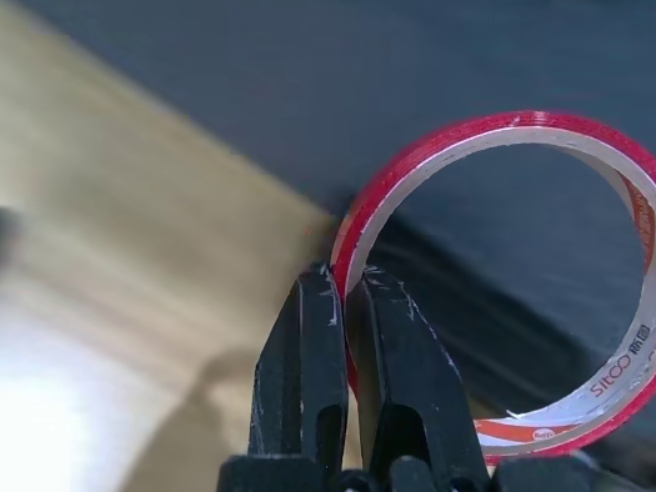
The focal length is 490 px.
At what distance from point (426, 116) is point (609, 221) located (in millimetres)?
110

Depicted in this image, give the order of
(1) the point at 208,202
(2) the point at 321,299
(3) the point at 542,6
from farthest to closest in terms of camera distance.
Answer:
1. (1) the point at 208,202
2. (3) the point at 542,6
3. (2) the point at 321,299

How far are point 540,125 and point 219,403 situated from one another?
0.163 metres

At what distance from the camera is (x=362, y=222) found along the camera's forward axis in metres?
0.117

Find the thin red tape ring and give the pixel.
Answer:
(647, 235)

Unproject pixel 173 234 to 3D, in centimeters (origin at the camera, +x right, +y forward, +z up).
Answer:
(-7.4, 23.4, 0.6)

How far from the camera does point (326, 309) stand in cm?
10.2

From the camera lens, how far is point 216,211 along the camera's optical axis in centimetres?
25.4

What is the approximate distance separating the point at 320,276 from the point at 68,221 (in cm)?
14.7

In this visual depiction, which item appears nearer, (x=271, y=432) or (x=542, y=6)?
(x=271, y=432)

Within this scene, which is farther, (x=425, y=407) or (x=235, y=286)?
(x=235, y=286)

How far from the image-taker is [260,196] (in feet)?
0.906

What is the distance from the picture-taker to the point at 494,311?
302 millimetres

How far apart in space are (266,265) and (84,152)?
0.339ft

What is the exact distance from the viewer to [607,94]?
21.0 centimetres

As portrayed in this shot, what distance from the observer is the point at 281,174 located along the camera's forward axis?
283 millimetres

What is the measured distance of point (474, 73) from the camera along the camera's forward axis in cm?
21.5

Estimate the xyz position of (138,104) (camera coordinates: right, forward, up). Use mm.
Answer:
(-102, 260, 76)
